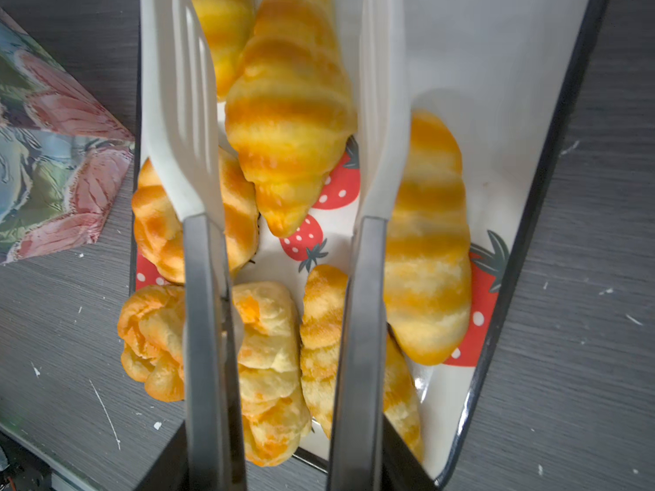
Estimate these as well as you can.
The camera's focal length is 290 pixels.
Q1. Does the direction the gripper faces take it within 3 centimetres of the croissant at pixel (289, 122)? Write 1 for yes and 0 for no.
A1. 0

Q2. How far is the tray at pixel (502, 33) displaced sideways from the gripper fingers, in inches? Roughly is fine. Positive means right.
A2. 4

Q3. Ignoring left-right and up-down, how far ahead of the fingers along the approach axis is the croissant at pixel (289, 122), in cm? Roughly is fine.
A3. 10

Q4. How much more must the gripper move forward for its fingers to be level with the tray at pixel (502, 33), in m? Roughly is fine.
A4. 0.12

